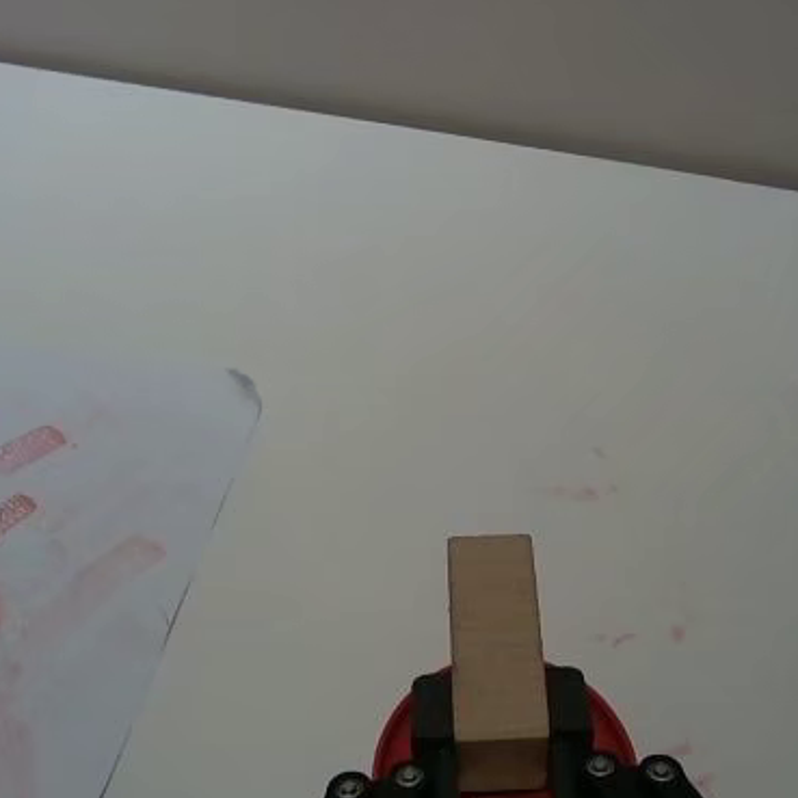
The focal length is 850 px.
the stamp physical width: 1.7 cm
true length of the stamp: 4.8 cm
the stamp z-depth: 16.2 cm
